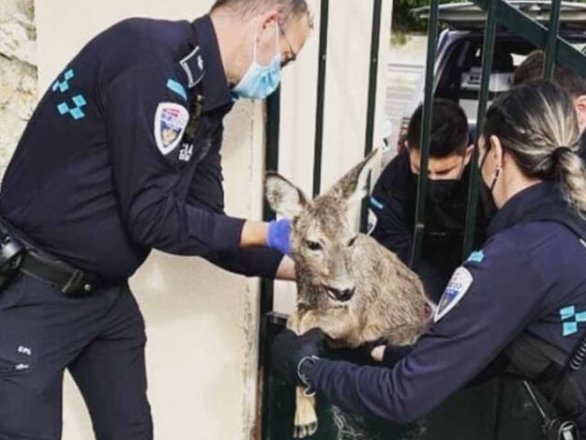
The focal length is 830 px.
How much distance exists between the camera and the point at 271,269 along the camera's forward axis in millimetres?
2283

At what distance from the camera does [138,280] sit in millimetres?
2634

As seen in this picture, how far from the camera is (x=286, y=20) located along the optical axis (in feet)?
6.49

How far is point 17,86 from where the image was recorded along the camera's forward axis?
3.19 m

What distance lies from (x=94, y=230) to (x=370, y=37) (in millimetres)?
1133

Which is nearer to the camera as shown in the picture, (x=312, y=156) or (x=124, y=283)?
(x=124, y=283)

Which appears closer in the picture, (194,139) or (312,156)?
(194,139)

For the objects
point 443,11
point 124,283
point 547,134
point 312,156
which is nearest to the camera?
point 547,134

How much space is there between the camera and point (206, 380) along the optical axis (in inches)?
105

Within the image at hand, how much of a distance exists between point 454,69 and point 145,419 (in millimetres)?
4562

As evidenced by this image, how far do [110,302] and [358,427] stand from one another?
92 centimetres

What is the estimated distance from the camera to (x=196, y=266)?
2572 mm

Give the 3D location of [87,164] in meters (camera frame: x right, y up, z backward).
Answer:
(-0.49, 0.13, -1.97)

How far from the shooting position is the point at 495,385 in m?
2.52

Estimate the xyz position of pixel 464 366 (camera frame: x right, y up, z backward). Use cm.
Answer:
(38, -32, -184)

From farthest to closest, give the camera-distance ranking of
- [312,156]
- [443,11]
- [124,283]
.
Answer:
[443,11] > [312,156] > [124,283]

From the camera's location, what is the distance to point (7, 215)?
209cm

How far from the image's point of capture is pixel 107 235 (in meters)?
2.04

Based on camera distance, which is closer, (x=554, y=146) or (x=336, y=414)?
(x=554, y=146)

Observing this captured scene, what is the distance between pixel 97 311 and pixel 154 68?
0.72 m

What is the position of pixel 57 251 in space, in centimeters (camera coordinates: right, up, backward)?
(-59, -8, -207)

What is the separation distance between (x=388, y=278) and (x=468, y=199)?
0.47 meters

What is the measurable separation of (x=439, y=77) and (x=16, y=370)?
4726 millimetres
